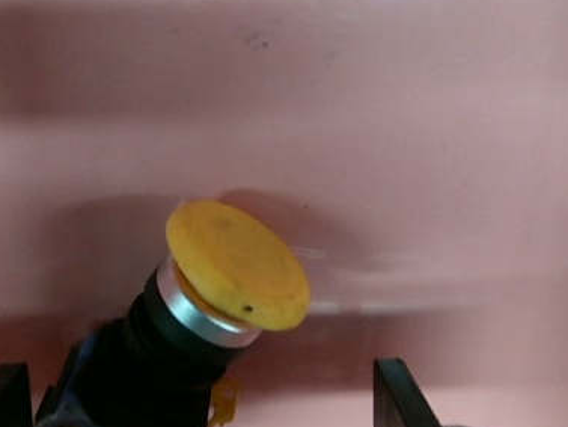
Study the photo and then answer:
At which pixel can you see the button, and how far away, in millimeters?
(186,349), 137 millimeters

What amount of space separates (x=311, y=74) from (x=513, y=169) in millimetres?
58

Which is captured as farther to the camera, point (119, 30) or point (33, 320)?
point (33, 320)

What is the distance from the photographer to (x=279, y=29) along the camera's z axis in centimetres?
13.7

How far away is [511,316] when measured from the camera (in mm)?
172

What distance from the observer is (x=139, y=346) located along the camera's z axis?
0.141 metres

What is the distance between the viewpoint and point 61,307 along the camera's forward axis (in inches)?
6.44

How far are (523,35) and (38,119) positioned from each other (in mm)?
121

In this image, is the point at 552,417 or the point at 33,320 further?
the point at 552,417

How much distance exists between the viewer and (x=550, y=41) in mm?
141

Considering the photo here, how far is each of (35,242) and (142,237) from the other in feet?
0.096

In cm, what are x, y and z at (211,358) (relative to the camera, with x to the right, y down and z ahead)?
(-1.7, 3.4, 14.0)

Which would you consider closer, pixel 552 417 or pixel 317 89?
pixel 317 89

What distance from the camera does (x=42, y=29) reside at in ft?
0.436

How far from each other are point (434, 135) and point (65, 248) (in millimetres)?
102

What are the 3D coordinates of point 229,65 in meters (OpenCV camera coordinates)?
(-0.013, -0.036, 0.139)

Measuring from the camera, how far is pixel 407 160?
15.2 cm

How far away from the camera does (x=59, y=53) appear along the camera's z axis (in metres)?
0.135
